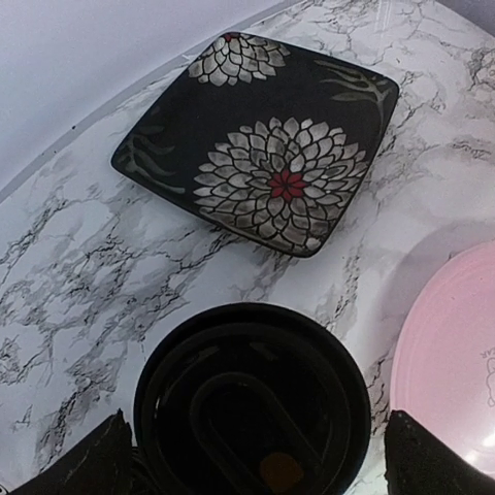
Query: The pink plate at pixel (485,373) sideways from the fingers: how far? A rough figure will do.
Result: Maybe 16 centimeters to the right.
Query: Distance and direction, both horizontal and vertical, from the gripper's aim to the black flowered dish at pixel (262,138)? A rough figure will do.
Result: Go 1 centimeter to the right and 6 centimeters up.
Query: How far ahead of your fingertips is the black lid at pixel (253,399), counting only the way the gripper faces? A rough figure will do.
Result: About 2 centimeters, forward only.
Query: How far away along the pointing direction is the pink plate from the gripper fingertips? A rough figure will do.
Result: That'd be 8 centimeters.
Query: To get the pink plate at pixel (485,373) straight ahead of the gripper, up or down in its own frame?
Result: For pointing at the pink plate at pixel (485,373), the required vertical shift in the gripper's own frame is down.
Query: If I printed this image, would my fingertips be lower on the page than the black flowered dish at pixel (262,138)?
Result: Yes.
